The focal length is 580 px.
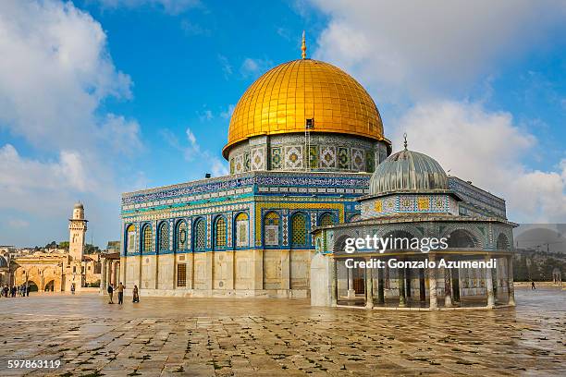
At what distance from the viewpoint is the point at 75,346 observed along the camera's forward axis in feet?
38.0

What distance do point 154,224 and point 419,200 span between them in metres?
22.5

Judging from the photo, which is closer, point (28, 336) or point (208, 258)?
point (28, 336)

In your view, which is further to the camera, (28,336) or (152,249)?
(152,249)

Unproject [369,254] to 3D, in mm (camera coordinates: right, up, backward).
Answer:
(3282, -2510, -22016)

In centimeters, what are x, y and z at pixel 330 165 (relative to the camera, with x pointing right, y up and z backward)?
(322, 153, -3922)

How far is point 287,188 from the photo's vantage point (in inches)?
1393

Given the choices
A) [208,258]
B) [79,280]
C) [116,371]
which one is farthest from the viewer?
[79,280]

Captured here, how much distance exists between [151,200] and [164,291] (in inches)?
266

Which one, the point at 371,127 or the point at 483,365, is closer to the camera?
the point at 483,365

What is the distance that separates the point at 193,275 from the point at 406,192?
732 inches

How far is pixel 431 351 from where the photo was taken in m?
10.6

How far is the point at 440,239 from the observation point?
21281mm

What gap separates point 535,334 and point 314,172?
77.4 ft

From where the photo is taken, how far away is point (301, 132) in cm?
3953

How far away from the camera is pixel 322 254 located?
24.2 metres

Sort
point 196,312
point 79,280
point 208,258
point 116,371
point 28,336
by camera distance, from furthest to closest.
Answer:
point 79,280 > point 208,258 > point 196,312 > point 28,336 > point 116,371

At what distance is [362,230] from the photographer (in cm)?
2266

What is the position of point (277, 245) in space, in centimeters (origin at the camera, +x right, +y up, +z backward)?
(-30, -339, -3462)

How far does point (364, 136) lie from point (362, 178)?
17.8 ft

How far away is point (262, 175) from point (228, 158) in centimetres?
978

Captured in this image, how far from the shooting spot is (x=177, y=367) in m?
9.12

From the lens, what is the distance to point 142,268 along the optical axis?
4078 cm
